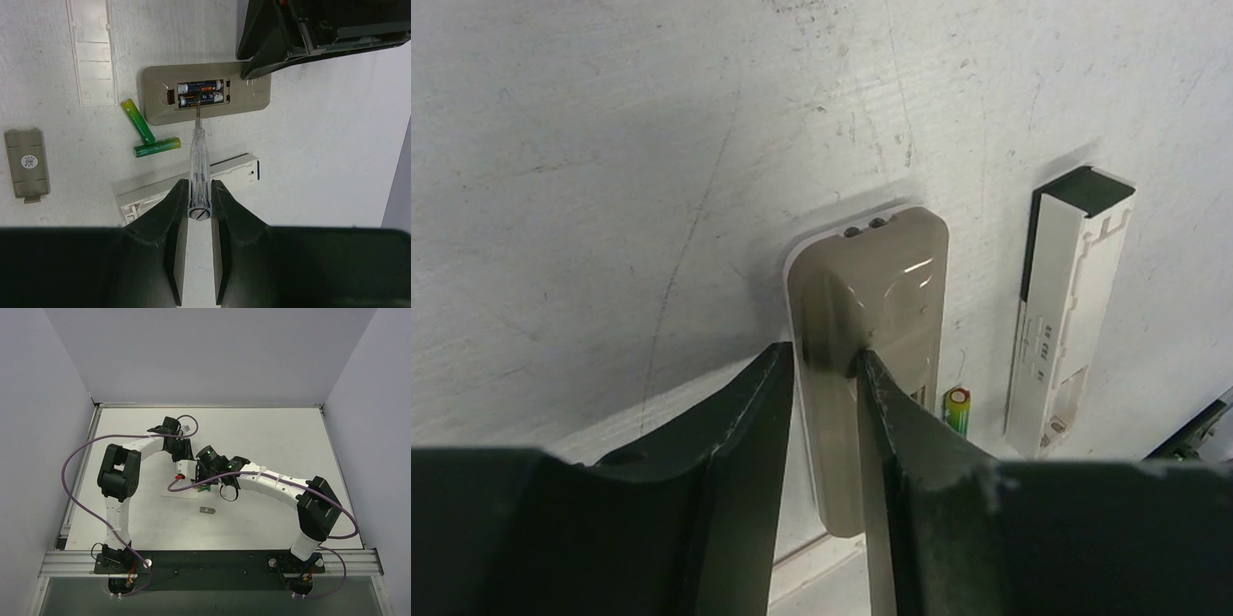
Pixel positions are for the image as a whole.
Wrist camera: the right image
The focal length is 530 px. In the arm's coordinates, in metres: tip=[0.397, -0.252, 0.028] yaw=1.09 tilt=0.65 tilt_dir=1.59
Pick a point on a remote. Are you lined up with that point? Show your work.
Remote: pixel (875, 277)
Going straight down, the gripper lands at: (822, 358)
Gap right in the picture: about 0.014 m
Gap up in the picture: about 0.025 m
Picture right, in the arm's axes = (cos(yaw), sin(yaw)) = (cos(1.09), sin(1.09)) = (0.462, 0.887)
Picture up, in the arm's axes = (-sin(yaw), cos(yaw)) = (-0.887, 0.462)
Move = gap right * picture right + gap up * picture up = 0.014 * (0.462, 0.887) + 0.025 * (-0.887, 0.462) = (-0.016, 0.024) m
New position = tip + move = (0.397, -0.252) + (-0.016, 0.024) = (0.381, -0.228) m
Length of the move = sqrt((-0.016)^2 + 0.024^2) = 0.029 m
Lined up (within 0.02 m)? 0.029 >= 0.02, so no
